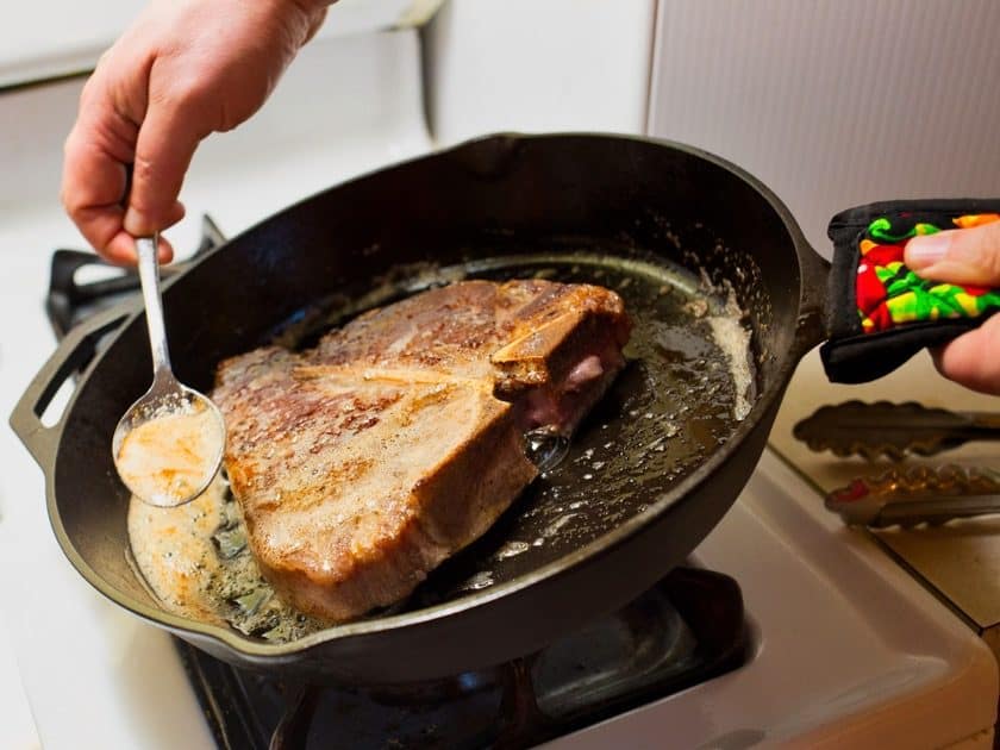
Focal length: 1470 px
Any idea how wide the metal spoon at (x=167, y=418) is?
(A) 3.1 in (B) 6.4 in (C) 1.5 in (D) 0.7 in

(C)

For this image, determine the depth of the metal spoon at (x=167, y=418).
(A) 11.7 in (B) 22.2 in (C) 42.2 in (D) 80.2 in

(B)

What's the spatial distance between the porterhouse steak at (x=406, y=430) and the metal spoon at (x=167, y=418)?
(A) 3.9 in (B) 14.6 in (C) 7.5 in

(A)

